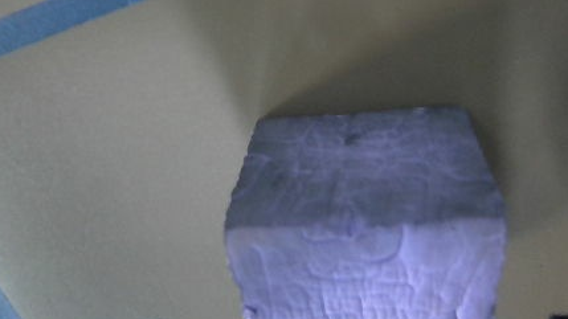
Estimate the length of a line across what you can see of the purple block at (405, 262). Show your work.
True span ≈ 6.0 cm
Edges: (228, 264), (502, 262)
Span in pixels = √((502 - 228)² + (264 - 262)²) = 274 px
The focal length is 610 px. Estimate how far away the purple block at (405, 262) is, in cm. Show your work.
Distance from the camera = focal length · true span / span in pixels = 610 · 6.0 / 274 = 13.4 cm
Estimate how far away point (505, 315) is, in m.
0.209
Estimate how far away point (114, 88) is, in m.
0.183
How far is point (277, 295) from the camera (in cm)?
13.8
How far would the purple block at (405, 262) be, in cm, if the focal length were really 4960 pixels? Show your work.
Distance from the camera = focal length · true span / span in pixels = 4960 · 6.0 / 274 = 108.6 cm
